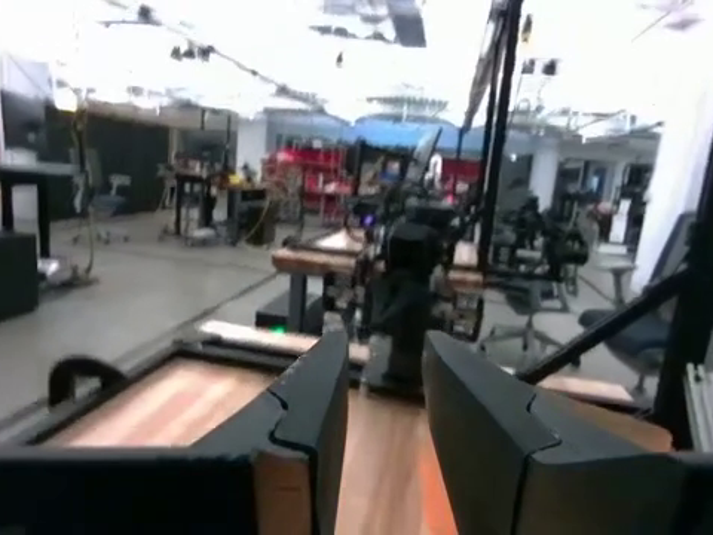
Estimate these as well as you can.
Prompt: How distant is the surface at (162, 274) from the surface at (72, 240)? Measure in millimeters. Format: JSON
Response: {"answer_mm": 1322}

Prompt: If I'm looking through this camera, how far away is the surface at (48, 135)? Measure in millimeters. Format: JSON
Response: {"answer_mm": 3839}

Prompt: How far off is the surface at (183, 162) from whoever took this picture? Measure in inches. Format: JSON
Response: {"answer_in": 208}

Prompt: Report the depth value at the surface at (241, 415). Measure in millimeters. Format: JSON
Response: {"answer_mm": 67}

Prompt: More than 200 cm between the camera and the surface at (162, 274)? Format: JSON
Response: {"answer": true}

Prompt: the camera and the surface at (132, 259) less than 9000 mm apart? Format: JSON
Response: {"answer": true}

